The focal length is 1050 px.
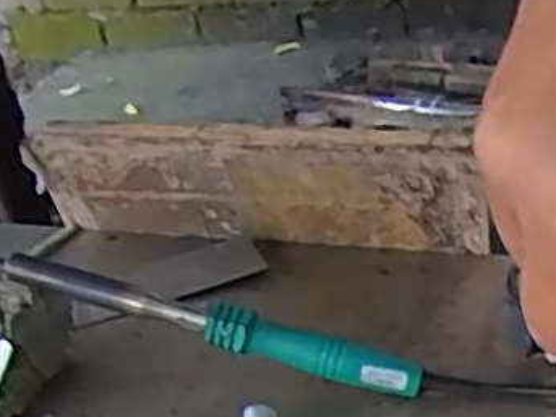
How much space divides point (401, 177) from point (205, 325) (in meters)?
0.176

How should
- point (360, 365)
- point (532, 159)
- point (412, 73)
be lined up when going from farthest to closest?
point (412, 73)
point (360, 365)
point (532, 159)

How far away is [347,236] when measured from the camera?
2.460 feet

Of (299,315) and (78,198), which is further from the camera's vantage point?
(78,198)

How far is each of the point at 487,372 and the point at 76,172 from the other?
1.065 ft

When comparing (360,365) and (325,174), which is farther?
(325,174)

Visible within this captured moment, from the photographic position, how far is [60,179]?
0.763 m

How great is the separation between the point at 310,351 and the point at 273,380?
0.124 ft

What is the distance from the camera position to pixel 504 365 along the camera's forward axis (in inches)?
24.45

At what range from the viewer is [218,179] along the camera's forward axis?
73.2 cm

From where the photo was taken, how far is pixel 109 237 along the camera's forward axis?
80.1cm

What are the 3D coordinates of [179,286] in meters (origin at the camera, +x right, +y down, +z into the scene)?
(-0.072, 0.057, 0.770)

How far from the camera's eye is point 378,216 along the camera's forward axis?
726 millimetres

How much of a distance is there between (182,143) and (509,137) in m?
0.542

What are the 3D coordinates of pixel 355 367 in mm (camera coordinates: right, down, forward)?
(44, 90, 591)

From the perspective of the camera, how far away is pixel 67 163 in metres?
0.747

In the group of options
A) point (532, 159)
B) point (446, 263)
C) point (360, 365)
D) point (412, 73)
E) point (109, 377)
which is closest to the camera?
point (532, 159)

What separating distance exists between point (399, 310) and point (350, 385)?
9.8cm

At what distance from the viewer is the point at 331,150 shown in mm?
692

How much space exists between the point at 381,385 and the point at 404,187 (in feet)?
0.520

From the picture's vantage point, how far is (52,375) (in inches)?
25.06

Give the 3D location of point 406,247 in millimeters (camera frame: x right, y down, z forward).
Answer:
(91, 28, 740)

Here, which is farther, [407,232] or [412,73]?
[412,73]
